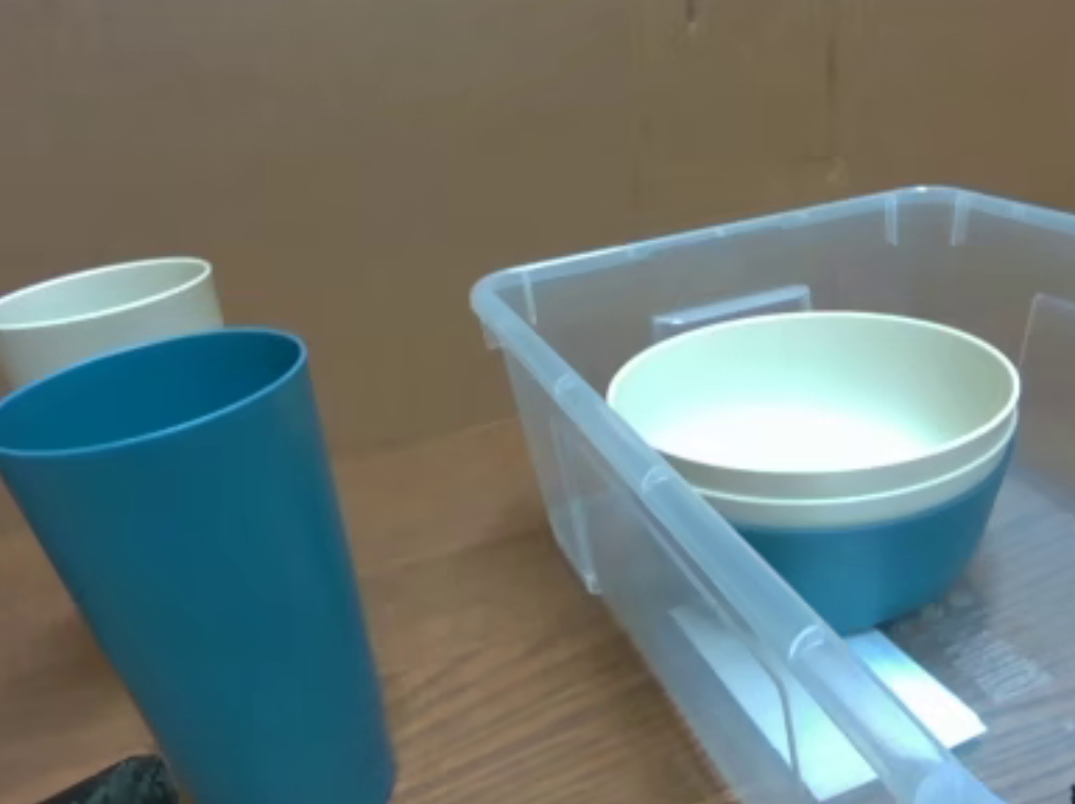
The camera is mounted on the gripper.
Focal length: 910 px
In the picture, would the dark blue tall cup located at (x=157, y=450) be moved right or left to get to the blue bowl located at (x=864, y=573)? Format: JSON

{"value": "right"}

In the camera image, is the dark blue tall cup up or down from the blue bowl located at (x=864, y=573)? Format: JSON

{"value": "up"}

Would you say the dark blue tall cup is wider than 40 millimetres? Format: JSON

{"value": true}

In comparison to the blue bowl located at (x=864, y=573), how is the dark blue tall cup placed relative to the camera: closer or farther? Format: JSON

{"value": "closer"}

